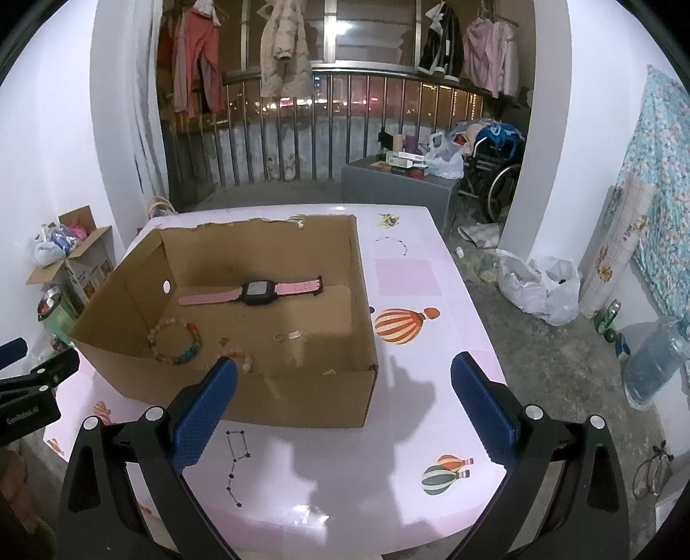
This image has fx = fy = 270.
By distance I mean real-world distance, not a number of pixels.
The vector from pixel column 334, row 77 to pixel column 163, row 302 has a length of 222cm.
The segment joining pixel column 449, row 257 and pixel column 370, row 59 has a length of 228cm.
In the real scene, pixel column 424, row 366 and pixel column 237, row 167 are separated by 246cm, point to point.
The camera is separated from pixel column 163, row 302 by 34cm.
The depth at pixel column 334, row 77 is 169cm.
Comparing how far pixel column 237, row 167 and pixel column 449, row 257 are from the camera, the farther is pixel column 237, row 167.
